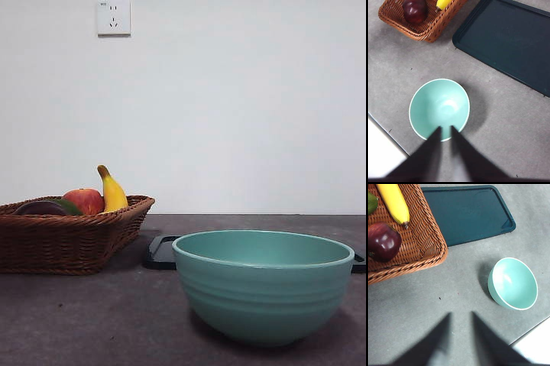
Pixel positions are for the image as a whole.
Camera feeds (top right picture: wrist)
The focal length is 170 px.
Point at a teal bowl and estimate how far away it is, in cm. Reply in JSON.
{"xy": [439, 108], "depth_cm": 36.5}
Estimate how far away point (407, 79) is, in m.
0.426
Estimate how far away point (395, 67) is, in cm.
45.0
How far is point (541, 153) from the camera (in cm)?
28.8
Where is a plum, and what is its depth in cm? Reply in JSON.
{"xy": [415, 9], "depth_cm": 42.3}
